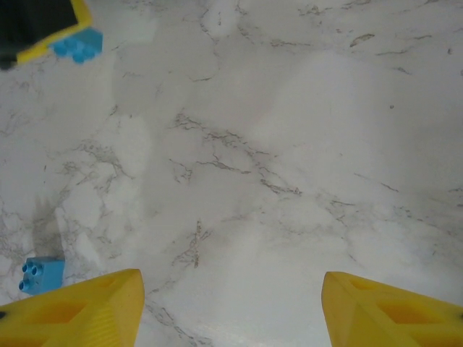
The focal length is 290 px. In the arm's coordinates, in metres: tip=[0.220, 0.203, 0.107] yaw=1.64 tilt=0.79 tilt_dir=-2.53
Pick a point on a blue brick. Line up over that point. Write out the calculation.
Blue brick: pixel (42, 277)
Where the gripper would land: (305, 265)
Error right in the image ≈ -0.236 m
Error up in the image ≈ -0.020 m
Image right, in the arm's axes = (cos(yaw), sin(yaw)) = (cos(1.64), sin(1.64)) = (-0.069, 0.998)
Image up, in the arm's axes = (-sin(yaw), cos(yaw)) = (-0.998, -0.069)
Move = error right * image right + error up * image up = -0.236 * (-0.069, 0.998) + (-0.020) * (-0.998, -0.069) = (0.036, -0.234) m
Goal = tip + move = (0.220, 0.203) + (0.036, -0.234) = (0.256, -0.031) m
Distance to move = sqrt(0.036^2 + (-0.234)^2) = 0.237 m
Lined up before moving (within 0.02 m)? 0.237 >= 0.02, so no
